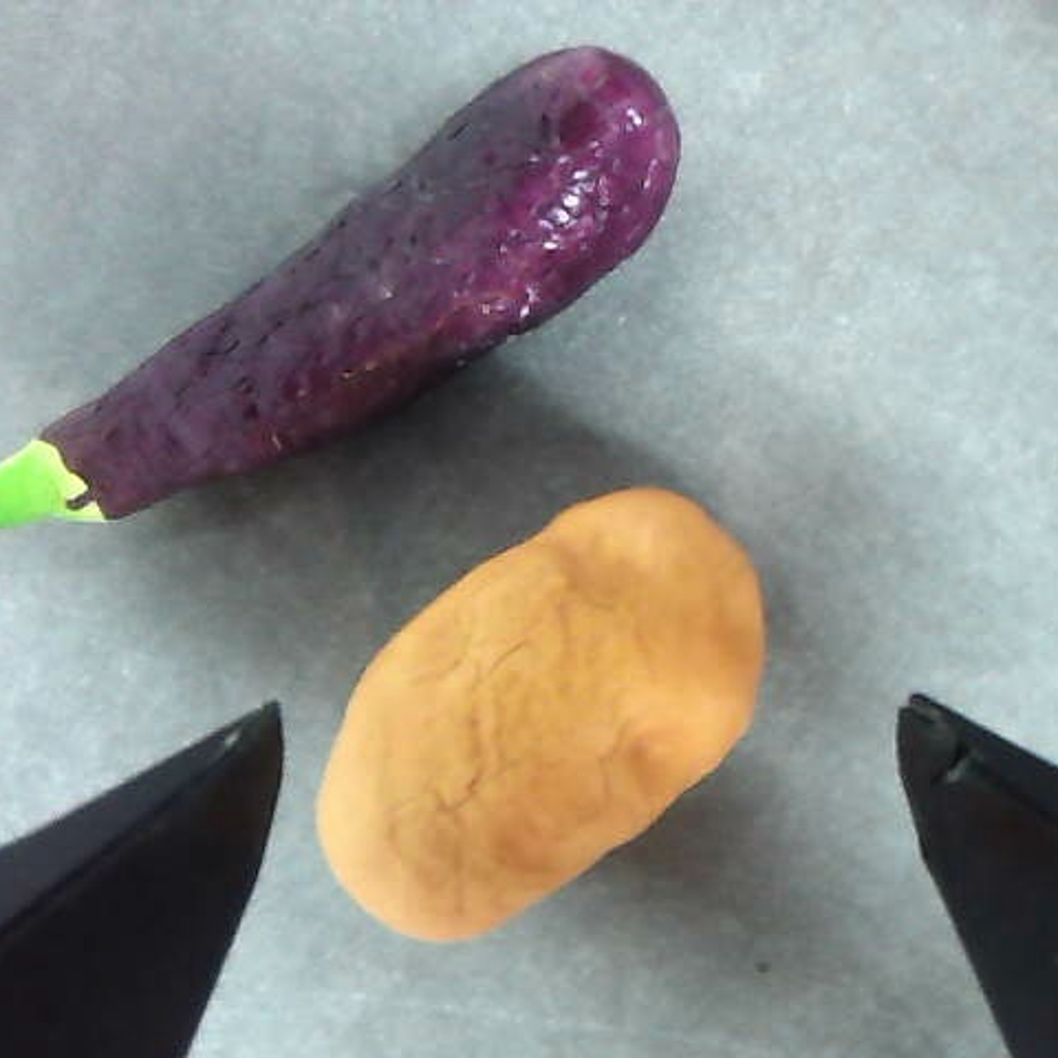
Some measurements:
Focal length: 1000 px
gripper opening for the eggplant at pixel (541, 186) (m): 0.038
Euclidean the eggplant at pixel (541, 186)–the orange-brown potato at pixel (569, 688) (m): 0.094
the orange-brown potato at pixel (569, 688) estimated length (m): 0.091
